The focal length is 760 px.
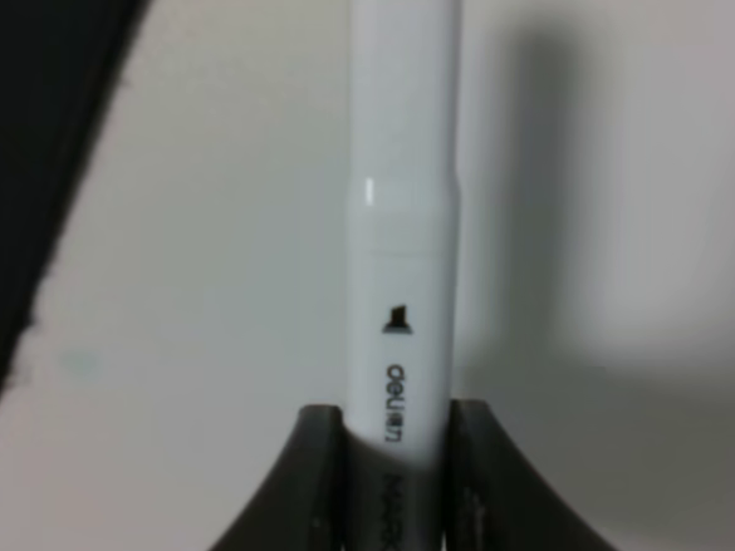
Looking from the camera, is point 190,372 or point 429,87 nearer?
point 429,87

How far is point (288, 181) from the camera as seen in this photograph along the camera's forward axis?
0.497ft

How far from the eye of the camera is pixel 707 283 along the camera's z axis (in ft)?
0.513

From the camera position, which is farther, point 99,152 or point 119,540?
point 119,540

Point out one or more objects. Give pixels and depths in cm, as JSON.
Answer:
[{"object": "white plastic pen", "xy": [402, 215], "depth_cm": 9.4}]

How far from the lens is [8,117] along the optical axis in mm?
148

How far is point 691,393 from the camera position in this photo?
0.168m

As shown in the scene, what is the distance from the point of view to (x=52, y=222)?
0.518ft

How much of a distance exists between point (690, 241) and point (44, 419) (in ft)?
0.483

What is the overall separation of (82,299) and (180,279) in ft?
0.073

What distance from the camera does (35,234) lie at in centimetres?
15.9

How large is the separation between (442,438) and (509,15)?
76 mm

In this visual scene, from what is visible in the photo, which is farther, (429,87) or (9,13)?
(9,13)

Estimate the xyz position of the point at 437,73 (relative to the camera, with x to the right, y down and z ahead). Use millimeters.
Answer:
(8, -24, 90)

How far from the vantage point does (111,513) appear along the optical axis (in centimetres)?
19.1

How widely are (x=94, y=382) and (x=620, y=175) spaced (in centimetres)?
12.2

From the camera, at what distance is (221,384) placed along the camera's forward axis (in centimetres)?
17.3

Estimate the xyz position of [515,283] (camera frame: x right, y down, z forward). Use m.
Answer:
(0.031, 0.002, 0.158)
